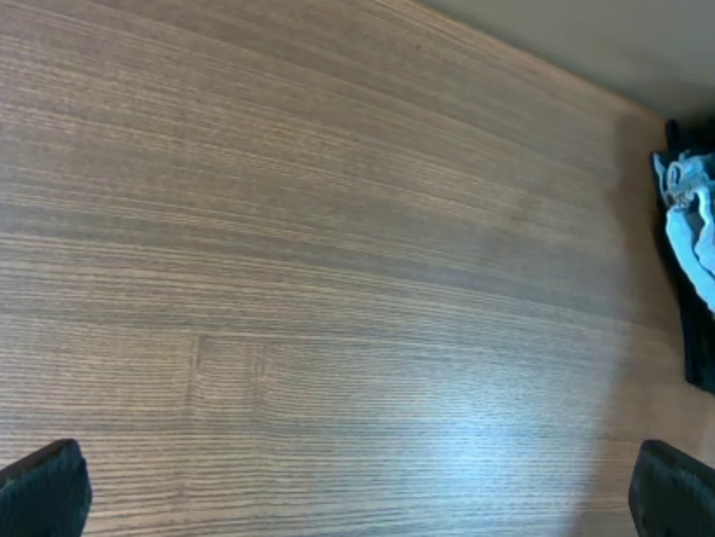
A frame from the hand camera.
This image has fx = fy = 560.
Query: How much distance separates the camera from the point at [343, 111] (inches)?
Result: 15.1
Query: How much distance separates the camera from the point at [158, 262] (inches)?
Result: 11.8
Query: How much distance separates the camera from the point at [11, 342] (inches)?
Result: 10.2
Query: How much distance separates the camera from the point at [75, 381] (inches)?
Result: 10.5
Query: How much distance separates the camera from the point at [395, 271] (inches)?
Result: 14.6
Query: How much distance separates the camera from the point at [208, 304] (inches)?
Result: 12.1
